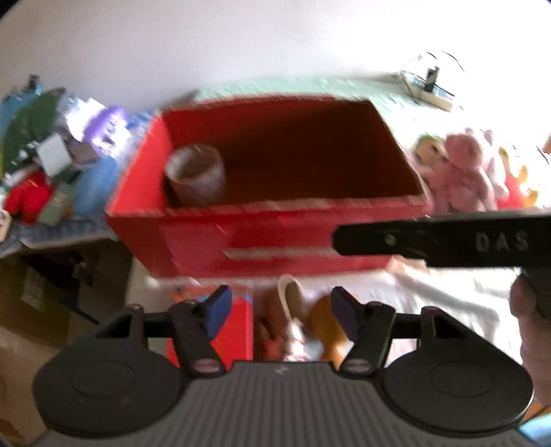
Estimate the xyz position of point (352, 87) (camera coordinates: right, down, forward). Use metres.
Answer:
(0.187, -0.384, 0.601)

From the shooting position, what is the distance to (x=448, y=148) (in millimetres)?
287

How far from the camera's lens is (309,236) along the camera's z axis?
0.223m

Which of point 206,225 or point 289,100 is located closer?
point 206,225

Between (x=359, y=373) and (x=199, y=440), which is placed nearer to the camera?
(x=199, y=440)

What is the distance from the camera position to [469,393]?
0.040 meters

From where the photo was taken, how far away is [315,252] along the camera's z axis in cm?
24.5

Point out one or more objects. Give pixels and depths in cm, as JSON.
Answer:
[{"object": "red cardboard box", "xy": [276, 220], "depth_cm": 19.9}, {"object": "pink plush toy", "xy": [465, 172], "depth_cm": 27.2}, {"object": "red packet", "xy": [237, 330], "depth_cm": 21.8}]

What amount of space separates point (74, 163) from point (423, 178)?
71.3 centimetres

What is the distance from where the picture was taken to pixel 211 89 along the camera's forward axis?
0.597 m

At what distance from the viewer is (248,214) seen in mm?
192

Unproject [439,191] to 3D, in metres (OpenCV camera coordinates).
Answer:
(0.213, -0.052, 0.303)

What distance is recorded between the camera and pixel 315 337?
220mm

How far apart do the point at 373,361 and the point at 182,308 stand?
0.073 m

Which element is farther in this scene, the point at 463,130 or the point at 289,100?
the point at 463,130

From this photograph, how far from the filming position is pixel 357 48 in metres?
0.558

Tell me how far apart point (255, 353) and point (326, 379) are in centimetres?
19.7

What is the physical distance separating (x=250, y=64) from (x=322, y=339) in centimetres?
66.7
